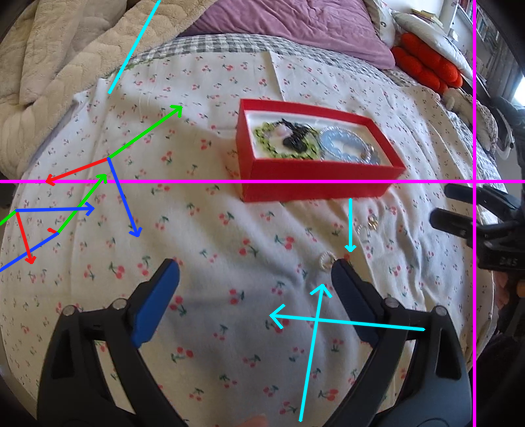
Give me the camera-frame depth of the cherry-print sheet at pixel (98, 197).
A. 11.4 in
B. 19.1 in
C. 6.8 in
C. 6.8 in

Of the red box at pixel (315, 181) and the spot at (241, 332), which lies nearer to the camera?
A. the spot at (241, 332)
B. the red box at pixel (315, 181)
A. the spot at (241, 332)

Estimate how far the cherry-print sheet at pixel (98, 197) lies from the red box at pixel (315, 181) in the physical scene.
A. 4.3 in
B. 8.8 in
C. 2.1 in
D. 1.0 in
B. 8.8 in

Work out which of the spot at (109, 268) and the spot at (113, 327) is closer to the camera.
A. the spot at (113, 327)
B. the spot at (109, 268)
A. the spot at (113, 327)

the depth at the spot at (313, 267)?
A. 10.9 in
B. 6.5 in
B. 6.5 in

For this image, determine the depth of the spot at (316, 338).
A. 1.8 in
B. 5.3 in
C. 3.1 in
B. 5.3 in

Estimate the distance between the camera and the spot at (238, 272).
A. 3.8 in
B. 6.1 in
B. 6.1 in

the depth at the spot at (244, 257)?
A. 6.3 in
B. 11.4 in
A. 6.3 in

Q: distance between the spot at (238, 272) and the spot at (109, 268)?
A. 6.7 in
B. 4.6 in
B. 4.6 in

